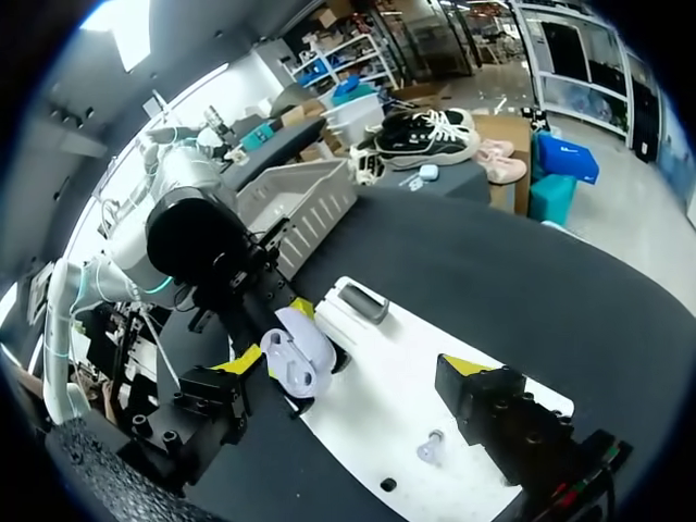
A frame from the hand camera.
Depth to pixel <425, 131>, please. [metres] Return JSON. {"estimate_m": 0.510}
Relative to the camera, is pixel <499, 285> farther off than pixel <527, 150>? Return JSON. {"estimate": false}
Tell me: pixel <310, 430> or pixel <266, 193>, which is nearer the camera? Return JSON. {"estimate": "pixel <310, 430>"}
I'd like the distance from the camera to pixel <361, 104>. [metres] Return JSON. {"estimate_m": 1.365}
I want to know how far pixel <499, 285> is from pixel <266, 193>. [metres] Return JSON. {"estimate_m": 0.593}
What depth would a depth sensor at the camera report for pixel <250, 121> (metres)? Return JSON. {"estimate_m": 3.424}
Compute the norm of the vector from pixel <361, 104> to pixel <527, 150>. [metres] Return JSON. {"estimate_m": 1.250}
